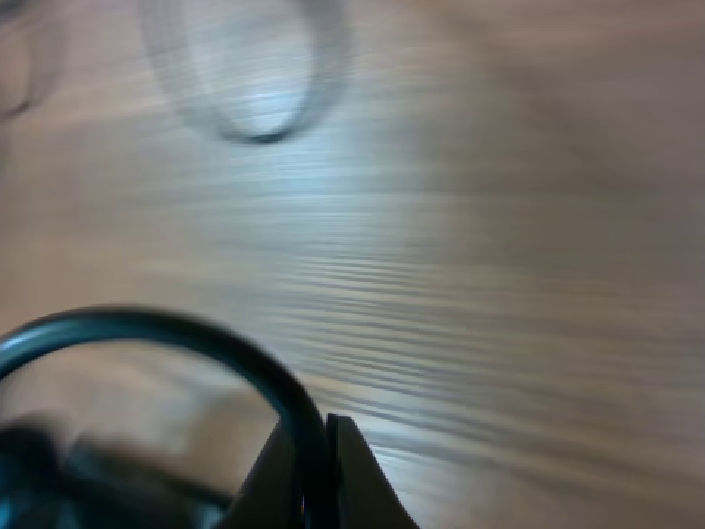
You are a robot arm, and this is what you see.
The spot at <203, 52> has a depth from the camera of 382 millimeters.
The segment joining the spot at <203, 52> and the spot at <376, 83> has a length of 159 millimeters.
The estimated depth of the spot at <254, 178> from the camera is 376 millimeters.
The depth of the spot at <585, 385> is 293 millimeters.
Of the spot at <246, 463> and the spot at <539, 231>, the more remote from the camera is the spot at <246, 463>.
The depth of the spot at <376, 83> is 323 millimeters.
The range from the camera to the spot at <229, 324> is 405 millimeters.
